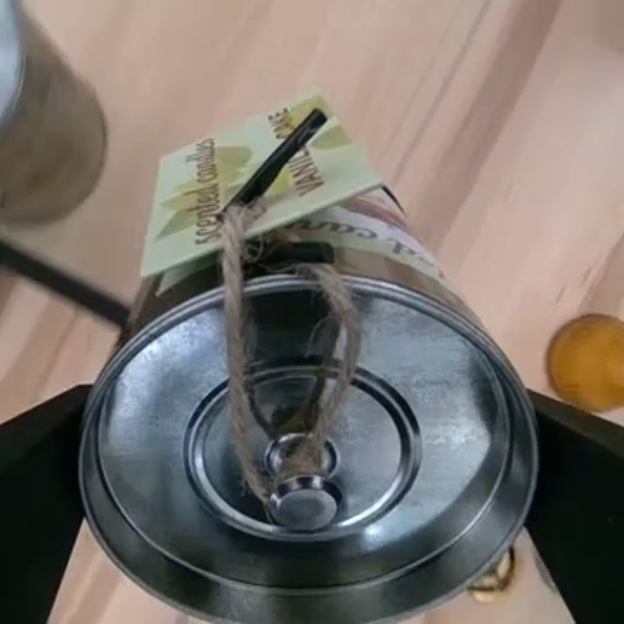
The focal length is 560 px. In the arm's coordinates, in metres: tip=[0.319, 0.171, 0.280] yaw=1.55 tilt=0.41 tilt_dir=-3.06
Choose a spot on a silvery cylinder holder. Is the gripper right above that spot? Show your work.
Silvery cylinder holder: at (305, 435)
Spot straight below the gripper: (300, 415)
Error right in the image ≈ -0.001 m
Error up in the image ≈ 0.000 m
Image right, in the arm's axes = (cos(yaw), sin(yaw)) = (cos(1.55), sin(1.55)) = (0.021, 1.000)
Image up, in the arm's axes = (-sin(yaw), cos(yaw)) = (-1.000, 0.021)
Move = error right * image right + error up * image up = -0.001 * (0.021, 1.000) + 0.000 * (-1.000, 0.021) = (0.000, -0.001) m
New position = tip + move = (0.319, 0.171) + (0.000, -0.001) = (0.319, 0.170) m
Distance to move = sqrt(0.000^2 + (-0.001)^2) = 0.001 m
Lined up (within 0.02 m)? 0.001 < 0.02, so yes
